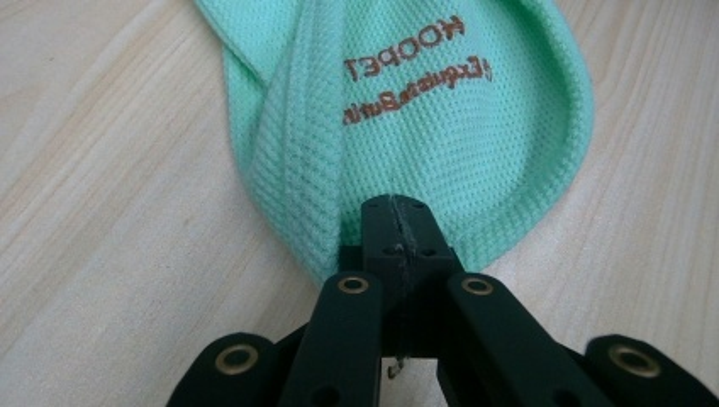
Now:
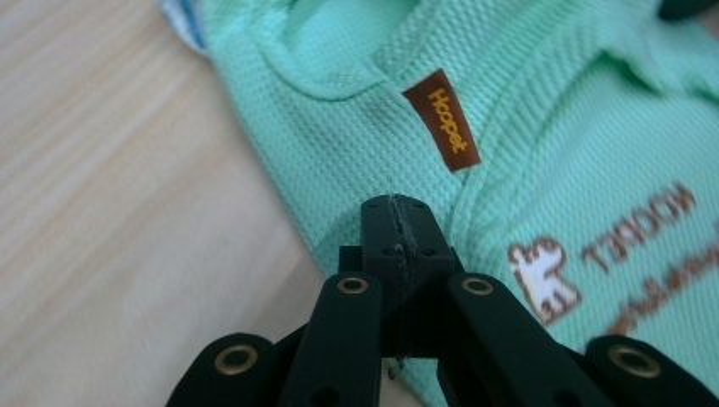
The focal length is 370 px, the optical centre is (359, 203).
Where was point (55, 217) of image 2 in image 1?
out of view
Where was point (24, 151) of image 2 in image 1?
out of view
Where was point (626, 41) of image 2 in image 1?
out of view
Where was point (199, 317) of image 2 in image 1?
[21, 124]
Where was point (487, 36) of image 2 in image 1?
out of view
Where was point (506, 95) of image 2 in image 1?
out of view
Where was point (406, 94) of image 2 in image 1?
out of view
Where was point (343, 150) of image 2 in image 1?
out of view
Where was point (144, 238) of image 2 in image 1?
out of view
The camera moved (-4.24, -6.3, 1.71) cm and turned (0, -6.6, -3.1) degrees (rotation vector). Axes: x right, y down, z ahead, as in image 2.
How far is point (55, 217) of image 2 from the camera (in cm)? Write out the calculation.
In image 1: out of view, so can't triangulate
Depth ≈ 11.5 cm
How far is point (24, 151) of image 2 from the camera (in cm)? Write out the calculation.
In image 1: out of view, so can't triangulate
Depth ≈ 12.2 cm
